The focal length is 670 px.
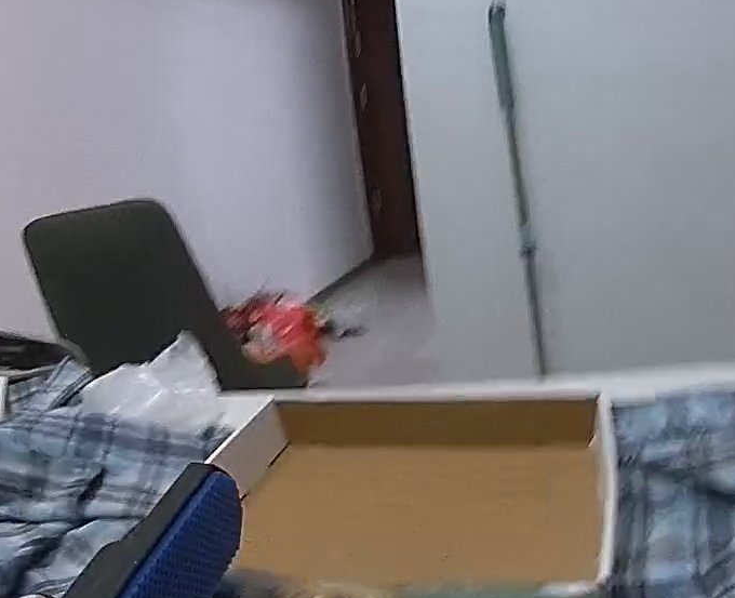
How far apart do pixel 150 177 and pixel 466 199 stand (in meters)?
1.529

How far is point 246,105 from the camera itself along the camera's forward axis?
3169mm

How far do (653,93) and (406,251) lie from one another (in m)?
3.144

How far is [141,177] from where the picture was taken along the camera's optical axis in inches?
97.19

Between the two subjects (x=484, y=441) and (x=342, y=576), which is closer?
(x=342, y=576)

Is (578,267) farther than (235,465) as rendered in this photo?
Yes

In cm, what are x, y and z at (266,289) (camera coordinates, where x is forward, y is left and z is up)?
(331.8, 51.0, 4.6)

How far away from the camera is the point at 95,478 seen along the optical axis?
1.409 feet

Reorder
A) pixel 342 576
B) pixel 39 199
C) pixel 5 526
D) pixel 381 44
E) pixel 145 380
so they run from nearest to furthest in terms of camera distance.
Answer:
pixel 342 576 < pixel 5 526 < pixel 145 380 < pixel 39 199 < pixel 381 44

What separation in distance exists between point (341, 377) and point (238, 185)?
108.6cm

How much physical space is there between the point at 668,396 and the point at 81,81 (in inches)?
89.04

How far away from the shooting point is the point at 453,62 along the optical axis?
141.5cm

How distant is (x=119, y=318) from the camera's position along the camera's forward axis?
110.4 cm

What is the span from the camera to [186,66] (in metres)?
2.714

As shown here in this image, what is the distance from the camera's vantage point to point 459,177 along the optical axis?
4.859 feet

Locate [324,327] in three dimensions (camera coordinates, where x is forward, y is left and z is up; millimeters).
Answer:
(3052, 198, -128)

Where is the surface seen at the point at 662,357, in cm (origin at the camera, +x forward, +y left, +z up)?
(141.1, -66.8, -13.8)

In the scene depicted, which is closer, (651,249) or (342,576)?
(342,576)

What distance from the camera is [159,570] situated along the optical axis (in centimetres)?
8.7

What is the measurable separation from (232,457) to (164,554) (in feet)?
1.155

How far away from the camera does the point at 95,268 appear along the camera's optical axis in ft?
3.588

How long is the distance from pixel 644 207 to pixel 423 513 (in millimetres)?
1159

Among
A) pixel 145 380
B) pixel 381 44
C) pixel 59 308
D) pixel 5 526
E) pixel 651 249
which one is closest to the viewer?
pixel 5 526
